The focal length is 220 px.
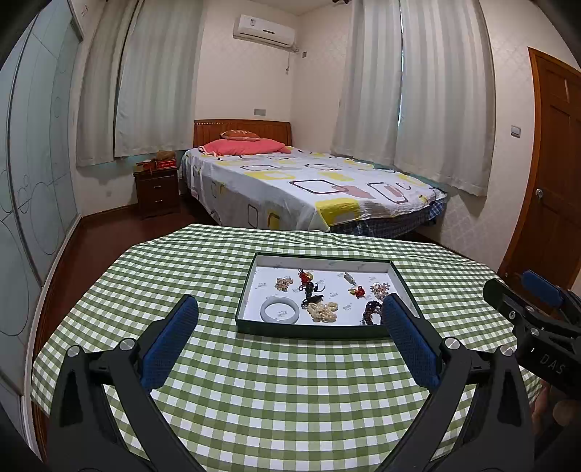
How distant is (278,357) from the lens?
0.304 m

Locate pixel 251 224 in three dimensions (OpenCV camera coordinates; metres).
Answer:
(-0.194, -0.049, 1.105)

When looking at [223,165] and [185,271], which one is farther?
[223,165]

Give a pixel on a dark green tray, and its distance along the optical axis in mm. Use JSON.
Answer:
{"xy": [312, 331], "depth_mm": 329}

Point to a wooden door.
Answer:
(552, 182)

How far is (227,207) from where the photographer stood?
1.321 metres

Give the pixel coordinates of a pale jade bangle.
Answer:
(280,309)

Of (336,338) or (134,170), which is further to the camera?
(134,170)

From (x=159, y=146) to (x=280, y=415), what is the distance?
252.5 cm

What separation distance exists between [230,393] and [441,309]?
0.448 metres

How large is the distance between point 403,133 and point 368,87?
0.590 meters

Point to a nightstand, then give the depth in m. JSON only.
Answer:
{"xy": [158, 192], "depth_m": 1.906}

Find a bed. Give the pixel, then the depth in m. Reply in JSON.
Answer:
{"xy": [309, 185], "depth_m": 0.987}

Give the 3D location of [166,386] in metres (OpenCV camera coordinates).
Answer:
(-0.173, 0.214, 0.223)

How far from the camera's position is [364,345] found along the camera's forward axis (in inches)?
12.89

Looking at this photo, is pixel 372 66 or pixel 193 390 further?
pixel 372 66

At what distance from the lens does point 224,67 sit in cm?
206.4

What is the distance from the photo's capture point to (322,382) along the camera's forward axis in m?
0.265

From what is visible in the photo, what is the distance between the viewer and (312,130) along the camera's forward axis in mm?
2625

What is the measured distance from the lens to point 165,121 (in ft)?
6.181

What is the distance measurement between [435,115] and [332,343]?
1.879 meters

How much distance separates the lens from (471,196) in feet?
4.409
